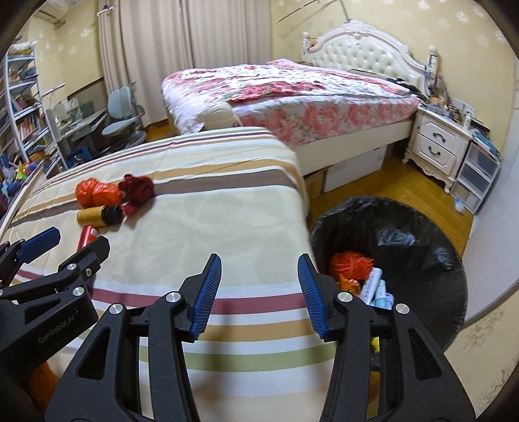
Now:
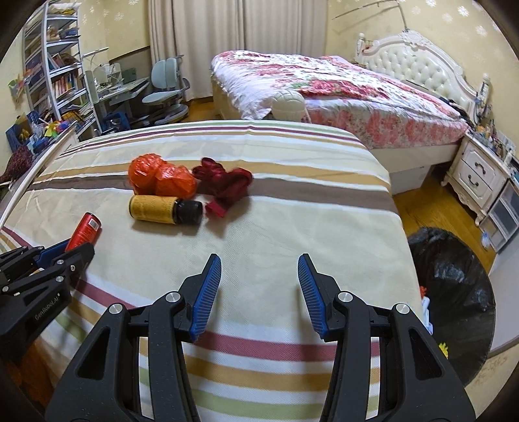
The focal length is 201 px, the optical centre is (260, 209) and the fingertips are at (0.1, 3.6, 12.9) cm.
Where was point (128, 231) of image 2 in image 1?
[79, 237]
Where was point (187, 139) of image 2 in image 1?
[123, 163]
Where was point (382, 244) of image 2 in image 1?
[262, 214]
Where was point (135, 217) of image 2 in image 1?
[82, 226]
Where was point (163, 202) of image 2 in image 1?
[96, 210]
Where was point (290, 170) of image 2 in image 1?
[192, 171]
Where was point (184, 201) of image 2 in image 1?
[109, 207]
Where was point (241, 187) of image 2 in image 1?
[142, 189]
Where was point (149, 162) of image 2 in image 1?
[87, 184]
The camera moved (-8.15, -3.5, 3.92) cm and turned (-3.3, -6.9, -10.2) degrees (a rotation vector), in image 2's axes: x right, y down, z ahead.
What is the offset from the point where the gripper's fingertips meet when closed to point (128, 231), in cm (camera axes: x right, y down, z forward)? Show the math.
In image 1: (79, 237)
Lens distortion: too large to triangulate
Estimated depth ≈ 16.0 cm
Right of the camera ≈ -12.5 cm
Down from the camera ≈ 2.0 cm
From the fingertips = (right, down, depth) - fingertips = (-12.5, 2.0, 16.0) - (0.1, 3.6, 12.9) = (-12.6, -1.6, 3.1) cm
Between the fingers? no
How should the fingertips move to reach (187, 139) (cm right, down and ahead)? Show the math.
In image 1: (123, 163)
Lens distortion: too large to triangulate
Estimated depth ≈ 28.3 cm
Right of the camera ≈ -11.3 cm
Down from the camera ≈ -10.8 cm
From the fingertips = (right, down, depth) - fingertips = (-11.3, -10.8, 28.3) - (0.1, 3.6, 12.9) = (-11.4, -14.4, 15.4) cm
Between the fingers? no
